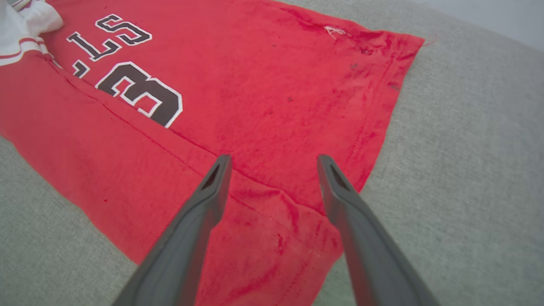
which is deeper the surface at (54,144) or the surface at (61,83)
The surface at (61,83).
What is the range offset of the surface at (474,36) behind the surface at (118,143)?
Roughly 0.066 m.
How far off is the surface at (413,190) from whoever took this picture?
Roughly 0.146 m.
